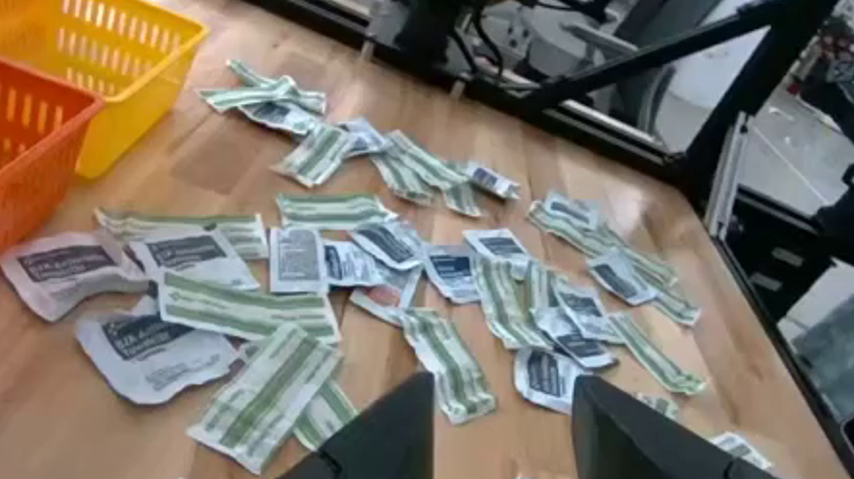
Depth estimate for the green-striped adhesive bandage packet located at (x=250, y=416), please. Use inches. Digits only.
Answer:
10.7
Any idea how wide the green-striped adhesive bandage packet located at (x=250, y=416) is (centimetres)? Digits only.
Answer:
3.4
